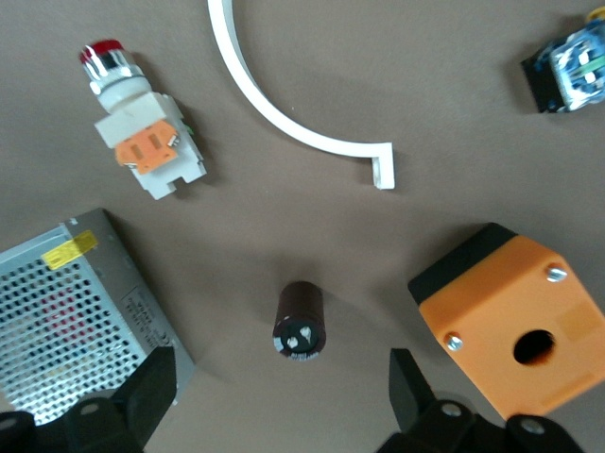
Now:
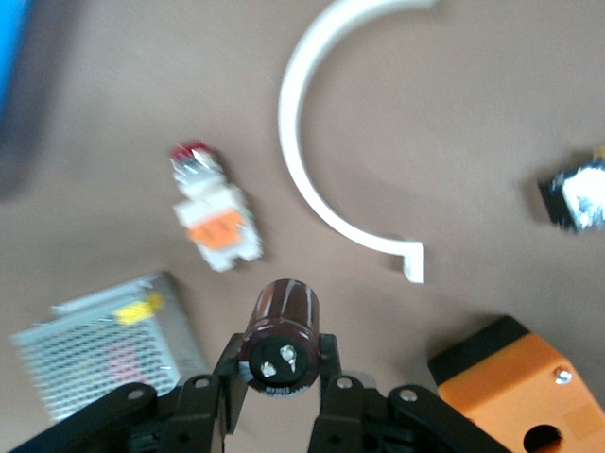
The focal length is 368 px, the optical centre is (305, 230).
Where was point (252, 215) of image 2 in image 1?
[190, 129]
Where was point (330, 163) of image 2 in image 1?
[276, 58]
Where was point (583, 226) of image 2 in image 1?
[575, 105]
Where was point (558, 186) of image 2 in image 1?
[545, 60]
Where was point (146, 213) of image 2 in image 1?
[69, 141]
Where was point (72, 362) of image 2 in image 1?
[6, 319]
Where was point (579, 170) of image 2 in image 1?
[570, 38]
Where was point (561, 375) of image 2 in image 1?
[553, 273]
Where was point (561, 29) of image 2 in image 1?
out of view
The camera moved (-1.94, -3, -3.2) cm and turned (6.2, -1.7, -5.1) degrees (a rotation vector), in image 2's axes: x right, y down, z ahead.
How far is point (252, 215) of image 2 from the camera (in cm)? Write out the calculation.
Same point in image 1: (190, 129)
Lens distortion: small
Corrected for the turn = (190, 129) rotated by (-6.2, 1.7, 5.1) degrees = (212, 162)
Disparity in y = 162 - 215 = -53 px
Pixels from centre = 162 - 230 = -68 px
Depth = (focal length * move down - pixels from centre * move ahead) / disparity = (368 * (-3) - (-68) * (-3.2)) / (-53) = (-1104 - 217.6) / (-53) = -1321.6 / (-53) = 24.9 cm
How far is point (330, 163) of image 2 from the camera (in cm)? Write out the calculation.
Same point in image 1: (276, 58)
Lens distortion: small
Corrected for the turn = (276, 58) rotated by (-6.2, 1.7, 5.1) degrees = (301, 103)
Disparity in y = 103 - 163 = -60 px
Pixels from centre = 103 - 230 = -127 px
Depth = (focal length * move down - pixels from centre * move ahead) / disparity = (368 * (-3) - (-127) * (-3.2)) / (-60) = (-1104 - 406.4) / (-60) = -1510.4 / (-60) = 25.2 cm
